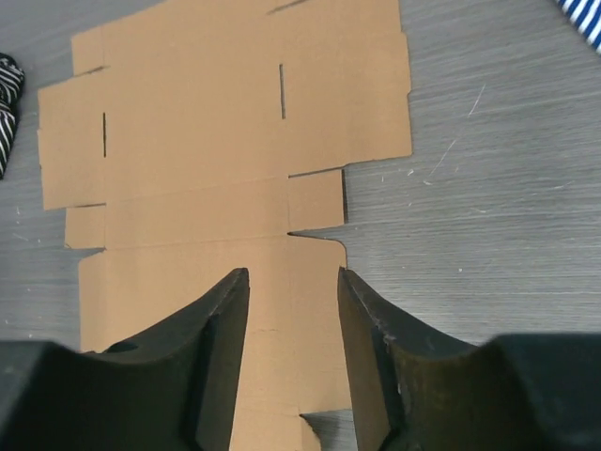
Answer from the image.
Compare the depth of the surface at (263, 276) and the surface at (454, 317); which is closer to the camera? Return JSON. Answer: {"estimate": "surface at (454, 317)"}
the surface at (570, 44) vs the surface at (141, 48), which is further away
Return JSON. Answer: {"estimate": "surface at (141, 48)"}
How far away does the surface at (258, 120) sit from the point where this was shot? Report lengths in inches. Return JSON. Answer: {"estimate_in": 15.7}
